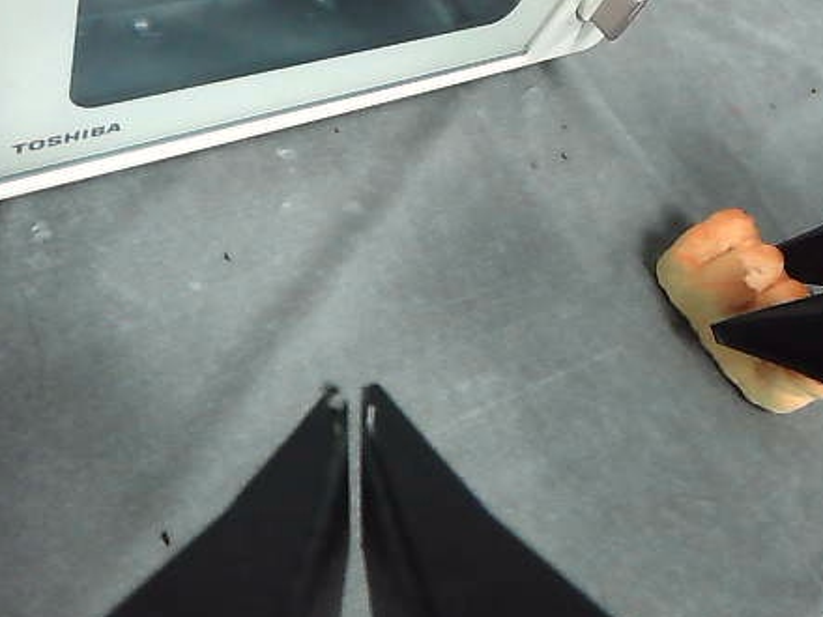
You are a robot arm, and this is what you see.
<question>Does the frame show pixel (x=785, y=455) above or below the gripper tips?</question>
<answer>below</answer>
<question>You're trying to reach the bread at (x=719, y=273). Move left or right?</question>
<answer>right</answer>
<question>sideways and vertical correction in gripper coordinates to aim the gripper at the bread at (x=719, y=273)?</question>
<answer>right: 18.0cm, down: 10.7cm</answer>
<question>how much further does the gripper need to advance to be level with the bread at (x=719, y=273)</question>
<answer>27.0cm</answer>
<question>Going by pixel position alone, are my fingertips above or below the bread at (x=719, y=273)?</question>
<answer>below</answer>
